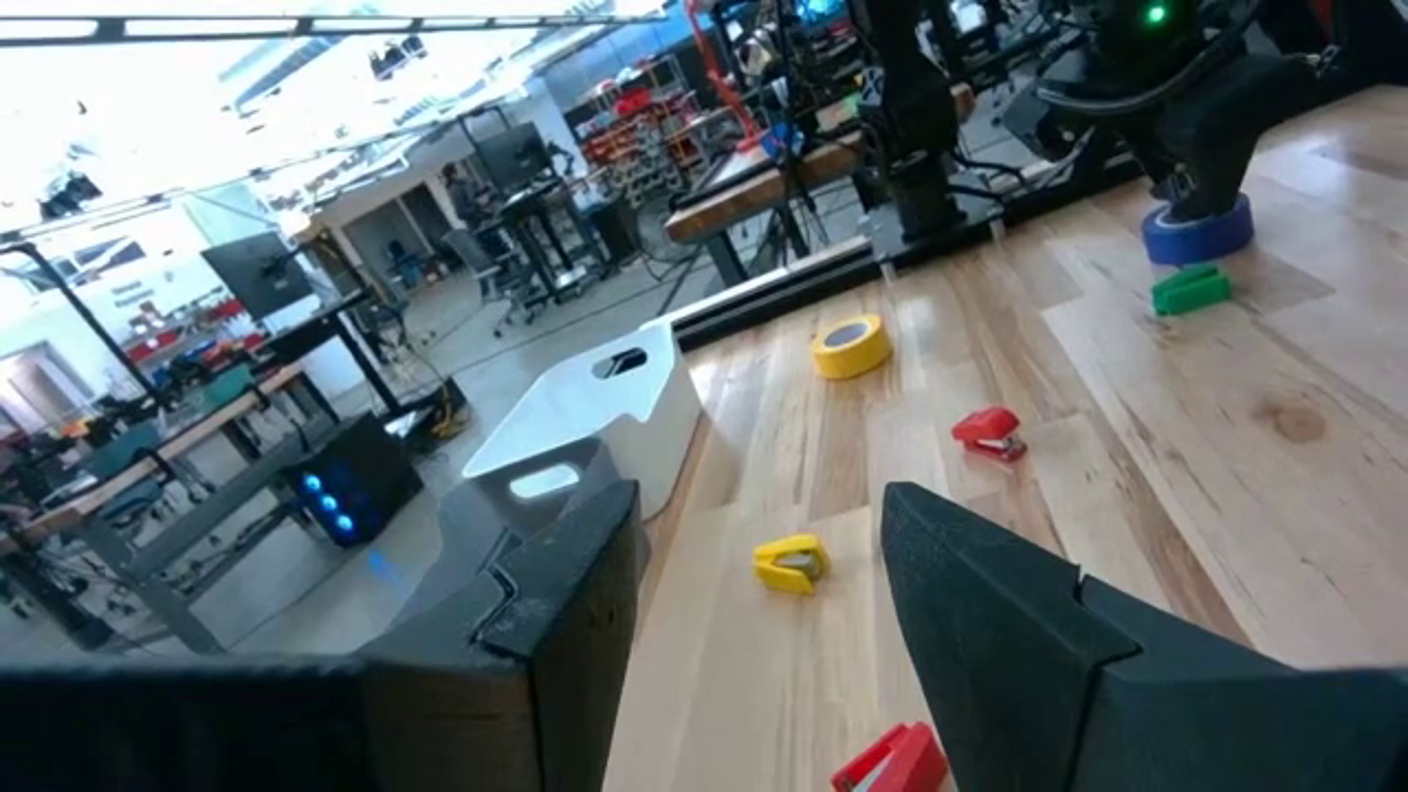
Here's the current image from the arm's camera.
Is the yellow roll at <848, 348> small enough across to fit a 4 centimeters opening? Reply YES or NO.
Answer: NO
Distance of the yellow roll at <848, 348> from the lens? Answer in a sentence.
Answer: It's about 56.2 centimeters away.
What is the distance between the camera and the blue tape roll at <1180, 243>? Tell me briefly.
Answer: Estimated at 47.3 centimeters.
